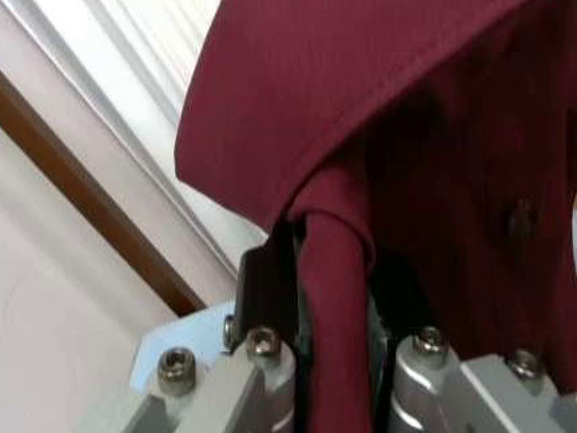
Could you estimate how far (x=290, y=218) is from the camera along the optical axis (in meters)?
0.12

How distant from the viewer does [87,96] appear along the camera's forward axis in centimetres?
115.3

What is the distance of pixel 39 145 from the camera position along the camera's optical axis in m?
0.73

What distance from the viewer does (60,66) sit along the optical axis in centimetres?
115.7

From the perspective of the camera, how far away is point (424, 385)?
0.09 meters

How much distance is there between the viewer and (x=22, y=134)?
714 millimetres

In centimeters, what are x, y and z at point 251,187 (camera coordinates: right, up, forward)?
(-1.2, 0.7, 13.6)

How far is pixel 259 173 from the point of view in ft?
0.43

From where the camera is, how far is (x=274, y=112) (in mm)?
124

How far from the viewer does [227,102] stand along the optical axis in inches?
5.33
